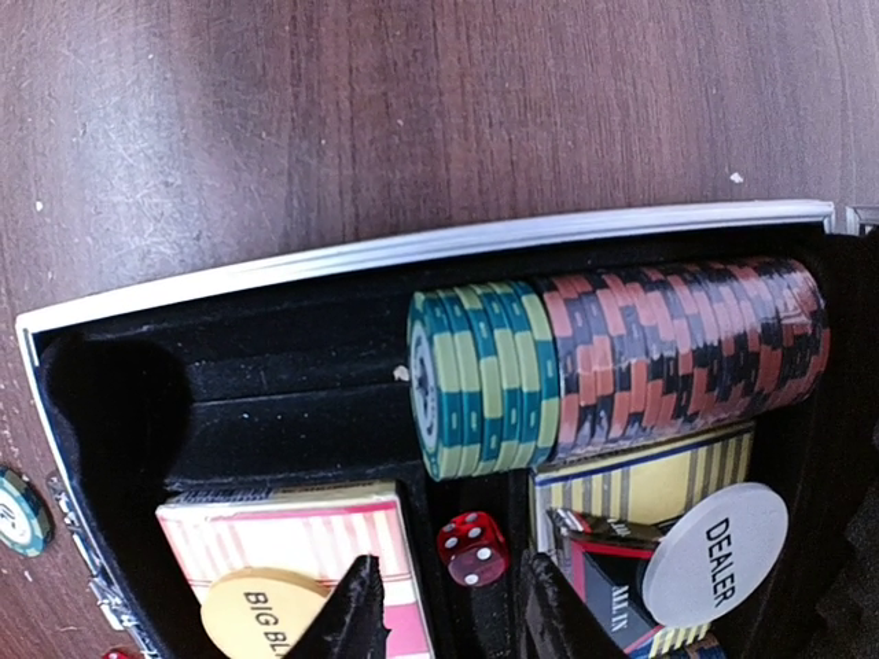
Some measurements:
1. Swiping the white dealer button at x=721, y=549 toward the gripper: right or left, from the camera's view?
left
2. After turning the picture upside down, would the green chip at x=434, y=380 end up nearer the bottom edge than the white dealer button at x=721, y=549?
yes
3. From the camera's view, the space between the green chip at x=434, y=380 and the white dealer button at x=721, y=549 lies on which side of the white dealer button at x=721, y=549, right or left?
left
